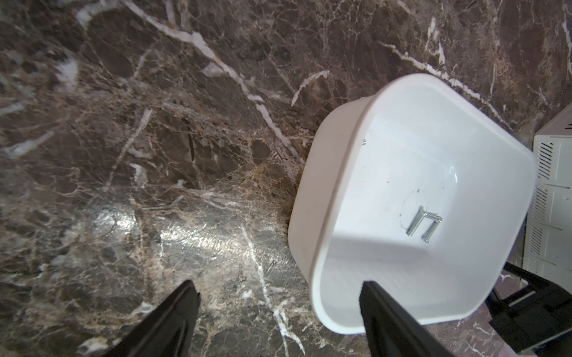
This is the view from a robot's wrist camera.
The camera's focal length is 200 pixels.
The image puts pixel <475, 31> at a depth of 217 mm.
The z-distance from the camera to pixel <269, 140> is 155 mm.
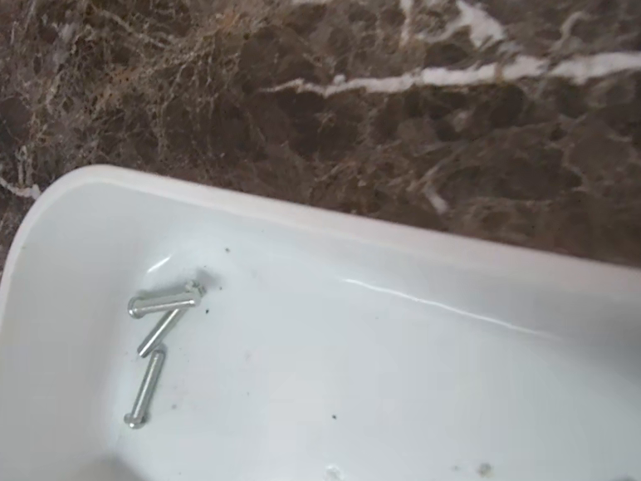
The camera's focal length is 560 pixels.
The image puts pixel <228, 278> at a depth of 227 mm.
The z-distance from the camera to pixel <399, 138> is 207 mm.
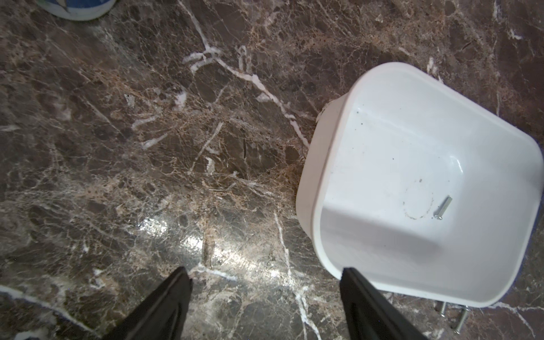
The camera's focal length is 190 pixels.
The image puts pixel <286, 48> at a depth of 187 mm.
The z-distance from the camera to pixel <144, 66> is 160 mm.
